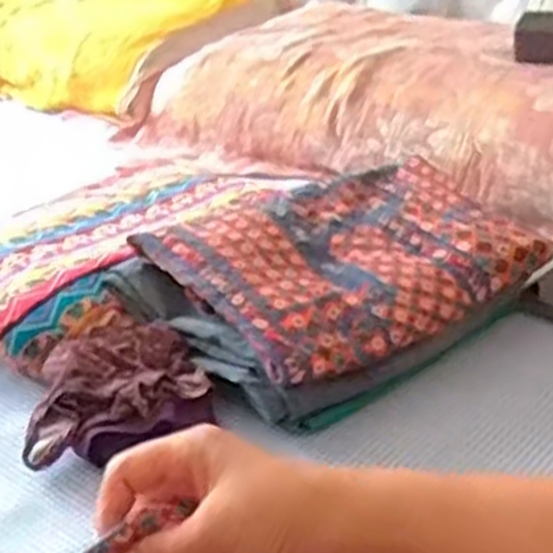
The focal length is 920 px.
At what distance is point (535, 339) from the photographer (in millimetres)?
761

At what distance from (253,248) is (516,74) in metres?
0.462

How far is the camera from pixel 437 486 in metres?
0.399

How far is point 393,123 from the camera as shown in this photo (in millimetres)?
1032

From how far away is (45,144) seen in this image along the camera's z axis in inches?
51.72

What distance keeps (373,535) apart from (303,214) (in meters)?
0.432

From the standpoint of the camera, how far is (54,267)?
77.8 cm

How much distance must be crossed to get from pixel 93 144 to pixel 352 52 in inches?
14.79

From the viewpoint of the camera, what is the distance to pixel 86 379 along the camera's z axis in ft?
2.281

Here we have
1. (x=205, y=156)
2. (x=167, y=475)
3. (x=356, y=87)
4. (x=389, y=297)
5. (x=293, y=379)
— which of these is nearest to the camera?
(x=167, y=475)

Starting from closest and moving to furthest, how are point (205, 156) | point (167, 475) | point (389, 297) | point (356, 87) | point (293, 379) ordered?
point (167, 475)
point (293, 379)
point (389, 297)
point (356, 87)
point (205, 156)

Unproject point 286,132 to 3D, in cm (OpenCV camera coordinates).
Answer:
(1.2, -17.3, 110.7)

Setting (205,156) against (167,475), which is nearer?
(167,475)

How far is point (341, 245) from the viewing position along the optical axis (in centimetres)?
76.9

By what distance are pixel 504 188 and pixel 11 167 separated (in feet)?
2.315

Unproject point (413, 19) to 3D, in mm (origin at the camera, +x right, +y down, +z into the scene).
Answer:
(187, -352, 1248)

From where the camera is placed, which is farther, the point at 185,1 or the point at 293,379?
the point at 185,1

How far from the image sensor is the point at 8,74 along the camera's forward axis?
4.835 ft

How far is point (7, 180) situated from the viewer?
127.3 centimetres

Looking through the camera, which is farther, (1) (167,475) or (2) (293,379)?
(2) (293,379)

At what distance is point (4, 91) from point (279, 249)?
2.879 feet

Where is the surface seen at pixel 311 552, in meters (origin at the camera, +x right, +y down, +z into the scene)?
(0.016, 0.123, 0.409)

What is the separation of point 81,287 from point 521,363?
364mm
